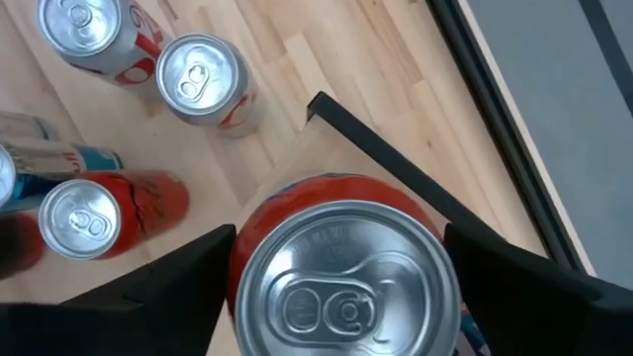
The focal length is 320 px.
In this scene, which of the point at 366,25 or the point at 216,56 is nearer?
the point at 216,56

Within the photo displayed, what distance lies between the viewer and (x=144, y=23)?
0.757 ft

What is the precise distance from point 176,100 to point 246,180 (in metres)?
0.14

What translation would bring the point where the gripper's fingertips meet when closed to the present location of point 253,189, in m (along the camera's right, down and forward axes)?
(-0.074, -0.008, 0.232)

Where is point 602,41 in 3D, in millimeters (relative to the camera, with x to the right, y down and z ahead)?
(1123, -538, 1234)

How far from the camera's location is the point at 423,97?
0.34m

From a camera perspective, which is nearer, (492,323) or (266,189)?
(492,323)

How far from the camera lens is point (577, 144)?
4.073ft

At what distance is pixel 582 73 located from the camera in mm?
1234

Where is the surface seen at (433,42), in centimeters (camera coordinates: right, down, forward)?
(12.9, -14.8, 34.3)

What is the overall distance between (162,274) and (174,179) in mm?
275

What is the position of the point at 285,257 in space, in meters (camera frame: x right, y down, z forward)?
(-0.007, 0.019, 0.079)

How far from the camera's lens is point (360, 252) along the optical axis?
79mm

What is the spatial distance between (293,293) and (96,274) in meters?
0.35

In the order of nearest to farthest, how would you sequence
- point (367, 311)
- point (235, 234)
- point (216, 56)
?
1. point (367, 311)
2. point (235, 234)
3. point (216, 56)

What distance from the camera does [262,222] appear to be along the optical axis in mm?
88

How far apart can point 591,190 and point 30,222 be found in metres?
1.67

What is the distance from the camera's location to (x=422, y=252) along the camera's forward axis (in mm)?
80

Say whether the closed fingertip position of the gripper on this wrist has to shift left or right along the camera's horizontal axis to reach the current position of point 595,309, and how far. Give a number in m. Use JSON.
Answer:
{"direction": "right", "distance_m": 0.039}

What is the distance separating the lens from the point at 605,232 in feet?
4.12

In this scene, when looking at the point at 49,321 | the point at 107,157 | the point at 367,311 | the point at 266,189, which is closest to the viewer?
the point at 49,321

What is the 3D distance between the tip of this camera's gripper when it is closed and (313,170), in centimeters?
9.0

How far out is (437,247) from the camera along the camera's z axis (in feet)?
0.26

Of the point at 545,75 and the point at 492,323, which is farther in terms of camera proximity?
the point at 545,75

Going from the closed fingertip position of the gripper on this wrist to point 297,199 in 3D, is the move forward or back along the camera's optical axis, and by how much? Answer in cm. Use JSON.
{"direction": "back", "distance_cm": 2.1}

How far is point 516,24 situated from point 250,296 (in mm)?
1523
